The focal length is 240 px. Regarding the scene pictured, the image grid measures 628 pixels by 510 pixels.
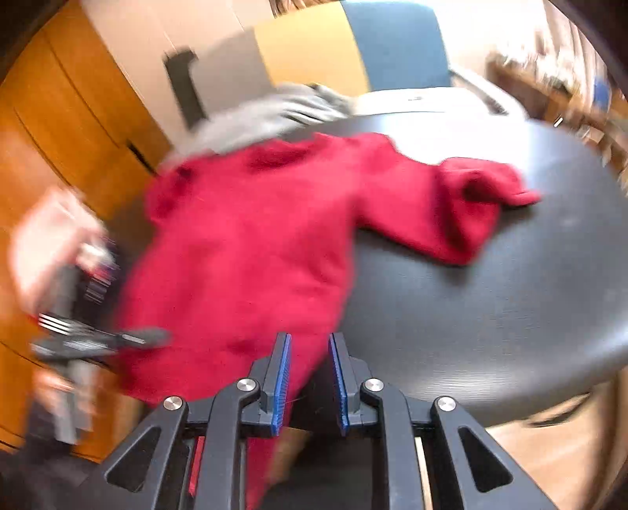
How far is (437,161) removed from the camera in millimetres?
317

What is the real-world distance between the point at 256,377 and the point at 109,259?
59.6 cm

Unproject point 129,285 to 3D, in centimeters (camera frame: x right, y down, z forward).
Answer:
(-37.4, 2.4, 40.6)

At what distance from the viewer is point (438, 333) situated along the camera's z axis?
198 millimetres

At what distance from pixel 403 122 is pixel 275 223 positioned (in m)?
0.355

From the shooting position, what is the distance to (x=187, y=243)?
1.132 feet

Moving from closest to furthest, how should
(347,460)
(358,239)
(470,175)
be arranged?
(347,460) → (470,175) → (358,239)

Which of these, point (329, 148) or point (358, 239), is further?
point (329, 148)

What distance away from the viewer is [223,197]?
0.389 m

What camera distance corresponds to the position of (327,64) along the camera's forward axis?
27.19 inches

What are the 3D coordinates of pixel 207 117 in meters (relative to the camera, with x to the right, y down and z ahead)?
(-0.513, -0.778, 0.957)

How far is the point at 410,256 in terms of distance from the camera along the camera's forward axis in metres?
0.248

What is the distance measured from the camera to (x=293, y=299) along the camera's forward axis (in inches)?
9.65

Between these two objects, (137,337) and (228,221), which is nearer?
(137,337)

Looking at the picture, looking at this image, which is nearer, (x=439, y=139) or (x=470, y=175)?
(x=470, y=175)

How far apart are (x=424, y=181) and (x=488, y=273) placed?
0.142 metres

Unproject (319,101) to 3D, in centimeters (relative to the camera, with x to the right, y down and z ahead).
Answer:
(3.4, -63.3, 73.3)

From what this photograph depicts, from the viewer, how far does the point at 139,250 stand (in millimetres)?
463

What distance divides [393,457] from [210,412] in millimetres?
56

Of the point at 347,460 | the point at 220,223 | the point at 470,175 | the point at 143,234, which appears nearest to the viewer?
the point at 347,460

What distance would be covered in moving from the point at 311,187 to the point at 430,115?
35.5 cm

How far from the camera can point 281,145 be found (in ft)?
1.393

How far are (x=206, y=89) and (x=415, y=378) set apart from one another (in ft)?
4.233
